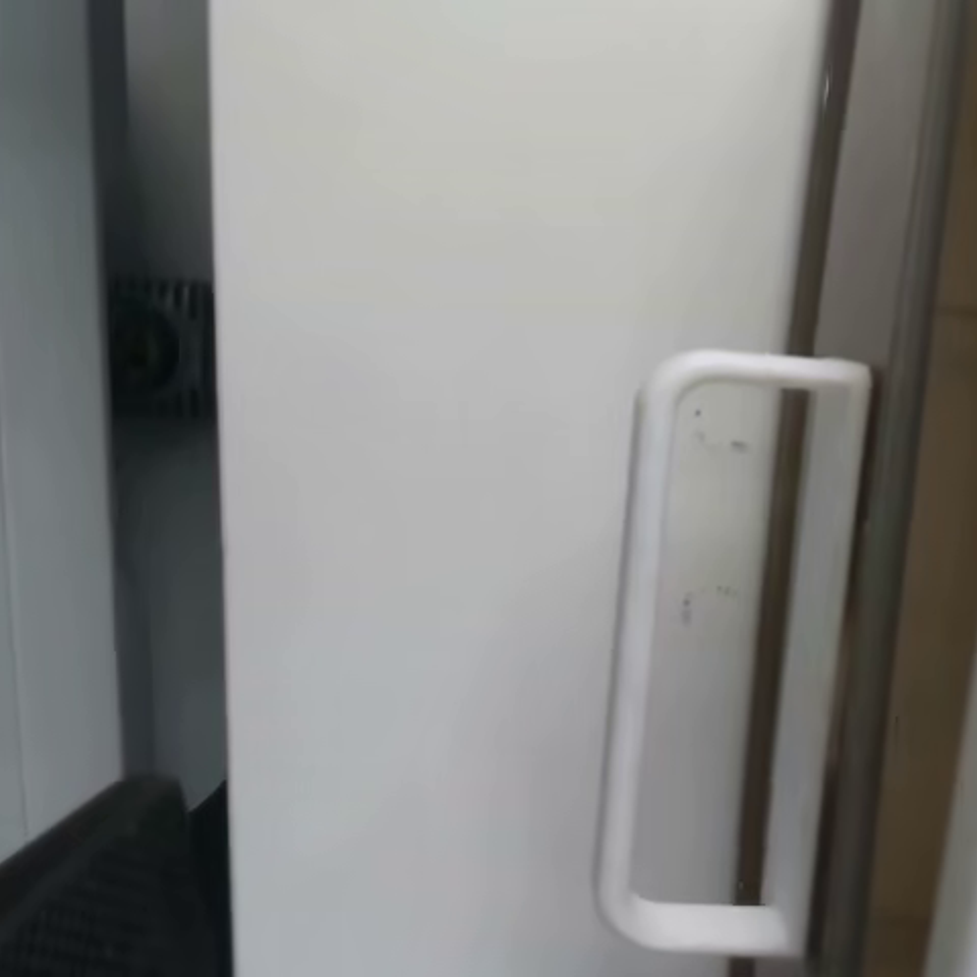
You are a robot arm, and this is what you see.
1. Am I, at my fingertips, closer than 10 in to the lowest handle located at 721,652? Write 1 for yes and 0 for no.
1
